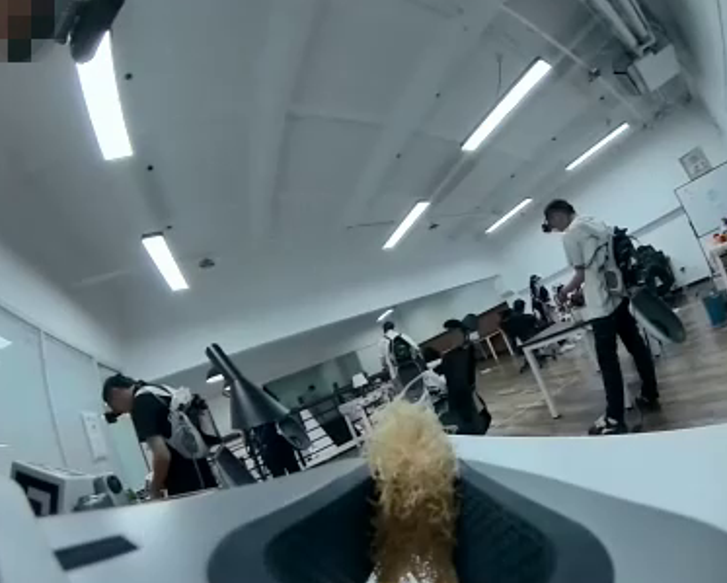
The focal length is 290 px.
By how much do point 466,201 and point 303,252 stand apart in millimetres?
3480

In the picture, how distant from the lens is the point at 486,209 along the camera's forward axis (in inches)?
250.83

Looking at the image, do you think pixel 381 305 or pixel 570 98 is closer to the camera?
pixel 570 98

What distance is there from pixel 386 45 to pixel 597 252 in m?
2.79

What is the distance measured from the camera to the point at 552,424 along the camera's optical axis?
2.07m

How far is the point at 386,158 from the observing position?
14.001 feet

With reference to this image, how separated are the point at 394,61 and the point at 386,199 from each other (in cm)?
258.5

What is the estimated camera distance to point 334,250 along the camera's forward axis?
19.552 ft

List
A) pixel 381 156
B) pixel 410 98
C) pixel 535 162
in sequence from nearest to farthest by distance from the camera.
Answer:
pixel 410 98
pixel 381 156
pixel 535 162

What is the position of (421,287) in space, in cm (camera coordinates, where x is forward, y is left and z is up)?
(619.6, -123.7, 9.4)

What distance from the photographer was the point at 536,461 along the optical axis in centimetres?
43.5

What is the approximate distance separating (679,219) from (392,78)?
209.09 inches

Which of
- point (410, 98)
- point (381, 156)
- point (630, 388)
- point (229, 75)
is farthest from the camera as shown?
point (381, 156)

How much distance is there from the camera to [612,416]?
142.0 centimetres

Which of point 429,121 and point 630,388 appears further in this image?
point 429,121

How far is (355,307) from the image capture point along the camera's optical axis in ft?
18.91

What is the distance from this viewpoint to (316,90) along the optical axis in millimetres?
2901

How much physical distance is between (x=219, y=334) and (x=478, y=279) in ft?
17.57

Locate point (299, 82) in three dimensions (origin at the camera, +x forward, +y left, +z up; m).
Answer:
(2.746, 0.717, 2.119)

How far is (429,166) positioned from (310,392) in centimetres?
465.0

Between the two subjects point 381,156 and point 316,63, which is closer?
point 316,63

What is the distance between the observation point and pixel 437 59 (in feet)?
9.15

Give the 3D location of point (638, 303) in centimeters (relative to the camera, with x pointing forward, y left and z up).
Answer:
(136.2, -171.1, -3.7)
